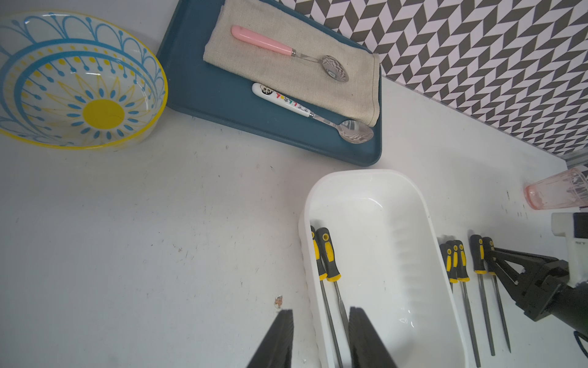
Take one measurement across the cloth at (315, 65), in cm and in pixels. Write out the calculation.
True size ≈ 27.6 cm
Edges: (216, 24), (378, 92)
Size in the image = √((378 − 216)² + (92 − 24)²) = 176 px
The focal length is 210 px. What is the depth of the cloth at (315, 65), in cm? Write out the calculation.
Distance from the camera = focal length × true size / size in the image = 210 × 27.6 / 176 = 32.9 cm
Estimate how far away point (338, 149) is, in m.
0.327
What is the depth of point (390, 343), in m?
0.270
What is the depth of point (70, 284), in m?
0.186
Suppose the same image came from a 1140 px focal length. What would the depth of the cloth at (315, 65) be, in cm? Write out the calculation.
Distance from the camera = focal length × true size / size in the image = 1140 × 27.6 / 176 = 178.8 cm
